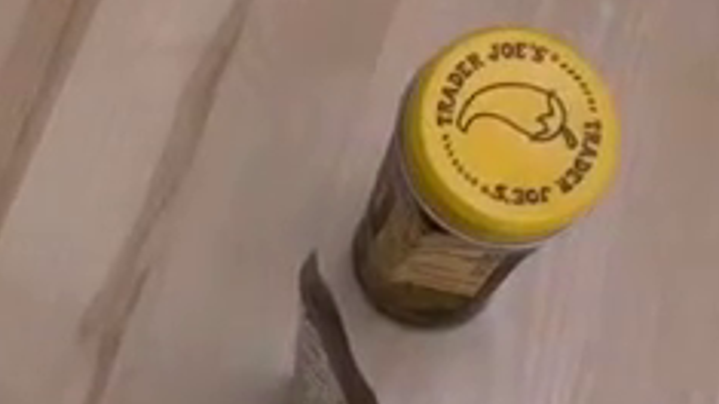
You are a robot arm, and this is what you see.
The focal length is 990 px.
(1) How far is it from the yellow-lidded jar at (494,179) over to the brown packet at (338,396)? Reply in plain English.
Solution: ~58 mm
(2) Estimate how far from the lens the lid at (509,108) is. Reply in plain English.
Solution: About 220 mm from the camera.
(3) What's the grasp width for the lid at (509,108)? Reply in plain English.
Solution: Roughly 48 mm.
